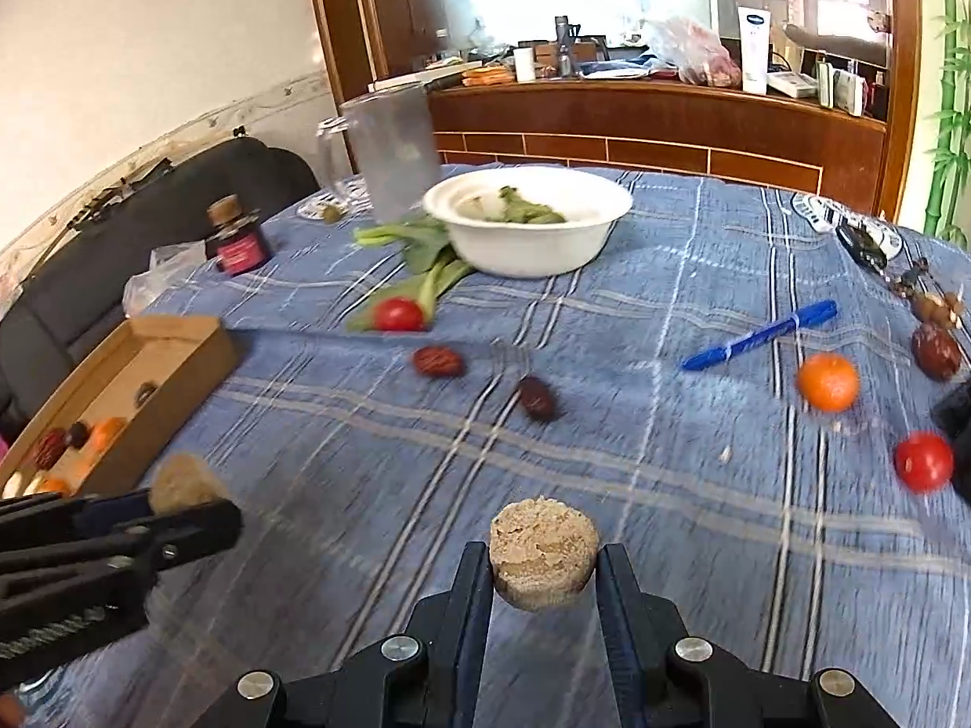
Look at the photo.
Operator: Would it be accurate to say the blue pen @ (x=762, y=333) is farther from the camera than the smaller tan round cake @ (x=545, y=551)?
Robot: yes
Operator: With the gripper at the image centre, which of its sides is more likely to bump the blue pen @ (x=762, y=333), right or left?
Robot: right
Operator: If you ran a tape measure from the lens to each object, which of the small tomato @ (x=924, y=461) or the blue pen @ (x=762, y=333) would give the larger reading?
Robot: the blue pen
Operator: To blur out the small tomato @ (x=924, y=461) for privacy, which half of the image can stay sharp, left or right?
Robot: left
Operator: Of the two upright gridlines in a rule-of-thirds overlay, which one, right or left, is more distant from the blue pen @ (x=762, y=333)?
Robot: left
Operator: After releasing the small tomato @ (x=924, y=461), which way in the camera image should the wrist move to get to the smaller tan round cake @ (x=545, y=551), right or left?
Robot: left
